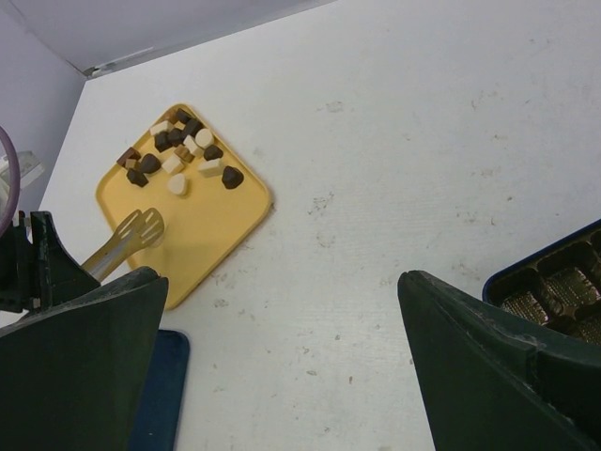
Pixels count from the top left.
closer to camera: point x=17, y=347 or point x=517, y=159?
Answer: point x=17, y=347
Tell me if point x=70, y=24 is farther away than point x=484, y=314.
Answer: yes
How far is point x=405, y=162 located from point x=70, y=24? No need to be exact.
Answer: 734 millimeters
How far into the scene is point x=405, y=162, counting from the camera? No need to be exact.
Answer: 471 millimeters
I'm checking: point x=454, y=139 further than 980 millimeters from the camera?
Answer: no
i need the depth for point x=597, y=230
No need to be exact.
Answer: 321 millimeters
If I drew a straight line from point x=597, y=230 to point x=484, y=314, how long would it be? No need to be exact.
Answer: 290 millimeters
